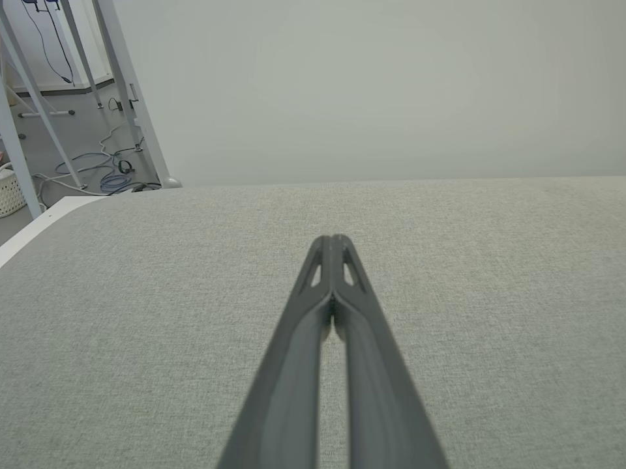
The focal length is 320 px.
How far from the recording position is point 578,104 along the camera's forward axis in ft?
1.843

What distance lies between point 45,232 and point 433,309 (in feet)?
1.663

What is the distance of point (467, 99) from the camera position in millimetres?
581

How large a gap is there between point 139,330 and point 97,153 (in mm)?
1744

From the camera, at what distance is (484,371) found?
0.735 ft

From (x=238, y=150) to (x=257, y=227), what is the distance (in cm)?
38.4

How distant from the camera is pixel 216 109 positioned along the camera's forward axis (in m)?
0.647

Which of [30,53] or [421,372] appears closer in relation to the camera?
[421,372]

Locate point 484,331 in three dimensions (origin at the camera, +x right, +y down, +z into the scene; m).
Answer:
(0.135, 0.077, 0.247)

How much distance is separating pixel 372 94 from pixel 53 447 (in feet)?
2.074

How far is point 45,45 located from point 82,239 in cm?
293.9

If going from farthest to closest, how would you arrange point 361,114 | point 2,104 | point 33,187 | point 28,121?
1. point 28,121
2. point 33,187
3. point 2,104
4. point 361,114

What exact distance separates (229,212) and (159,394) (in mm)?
228

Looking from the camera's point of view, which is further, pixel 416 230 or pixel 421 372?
pixel 416 230

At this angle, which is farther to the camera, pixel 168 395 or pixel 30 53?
pixel 30 53

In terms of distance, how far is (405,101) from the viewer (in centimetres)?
59.5

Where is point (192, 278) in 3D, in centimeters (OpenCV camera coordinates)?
(-11.7, 4.3, 31.2)

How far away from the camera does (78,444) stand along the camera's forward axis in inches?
8.00

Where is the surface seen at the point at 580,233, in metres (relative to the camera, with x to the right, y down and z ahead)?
(0.295, -0.001, 0.336)

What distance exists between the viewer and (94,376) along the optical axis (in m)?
0.238

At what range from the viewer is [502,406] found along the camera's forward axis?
20.6 centimetres

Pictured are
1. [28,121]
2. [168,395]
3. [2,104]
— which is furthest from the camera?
[28,121]

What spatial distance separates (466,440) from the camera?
19.5 centimetres
